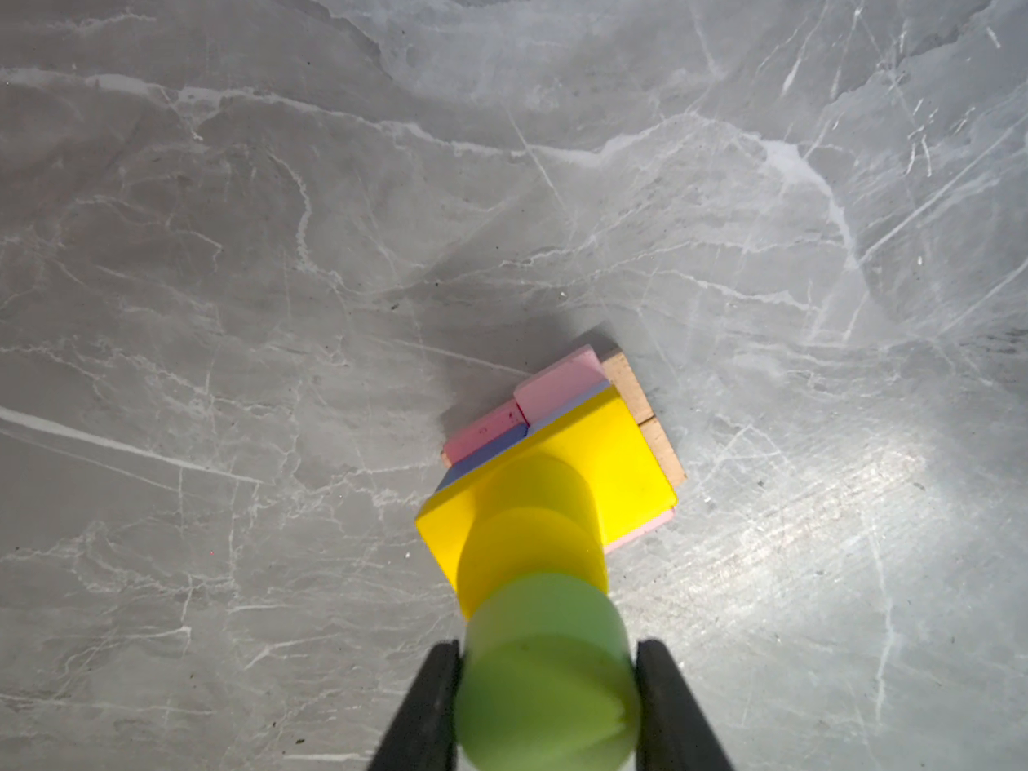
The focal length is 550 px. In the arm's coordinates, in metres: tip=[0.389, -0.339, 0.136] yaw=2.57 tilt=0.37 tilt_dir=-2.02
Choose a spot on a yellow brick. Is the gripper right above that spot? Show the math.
Yellow brick: at (629, 457)
Where the gripper would land: (542, 678)
Error right in the picture ≈ 0.019 m
Error up in the picture ≈ 0.024 m
Picture right, in the arm's axes = (cos(yaw), sin(yaw)) = (cos(2.57), sin(2.57)) = (-0.841, 0.541)
Picture up, in the arm's axes = (-sin(yaw), cos(yaw)) = (-0.541, -0.841)
Move = error right * picture right + error up * picture up = 0.019 * (-0.841, 0.541) + 0.024 * (-0.541, -0.841) = (-0.029, -0.010) m
New position = tip + move = (0.389, -0.339) + (-0.029, -0.010) = (0.360, -0.349) m
Distance to move = sqrt((-0.029)^2 + (-0.010)^2) = 0.031 m
Lined up (within 0.02 m)? 0.031 >= 0.02, so no
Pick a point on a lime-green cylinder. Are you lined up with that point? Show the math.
Lime-green cylinder: at (548, 712)
Where the gripper would land: (542, 678)
Error right in the picture ≈ 0.001 m
Error up in the picture ≈ 0.002 m
Picture right, in the arm's axes = (cos(yaw), sin(yaw)) = (cos(2.57), sin(2.57)) = (-0.841, 0.541)
Picture up, in the arm's axes = (-sin(yaw), cos(yaw)) = (-0.541, -0.841)
Move = error right * picture right + error up * picture up = 0.001 * (-0.841, 0.541) + 0.002 * (-0.541, -0.841) = (-0.002, -0.001) m
New position = tip + move = (0.389, -0.339) + (-0.002, -0.001) = (0.387, -0.340) m
Distance to move = sqrt((-0.002)^2 + (-0.001)^2) = 0.002 m
Lined up (within 0.02 m)? 0.002 < 0.02, so yes
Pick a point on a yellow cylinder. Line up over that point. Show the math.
Yellow cylinder: at (534, 525)
Where the gripper would land: (542, 678)
Error right in the picture ≈ -0.002 m
Error up in the picture ≈ 0.019 m
Picture right, in the arm's axes = (cos(yaw), sin(yaw)) = (cos(2.57), sin(2.57)) = (-0.841, 0.541)
Picture up, in the arm's axes = (-sin(yaw), cos(yaw)) = (-0.541, -0.841)
Move = error right * picture right + error up * picture up = -0.002 * (-0.841, 0.541) + 0.019 * (-0.541, -0.841) = (-0.009, -0.017) m
New position = tip + move = (0.389, -0.339) + (-0.009, -0.017) = (0.380, -0.356) m
Distance to move = sqrt((-0.009)^2 + (-0.017)^2) = 0.019 m
Lined up to begin with (within 0.02 m)? 0.019 < 0.02, so yes
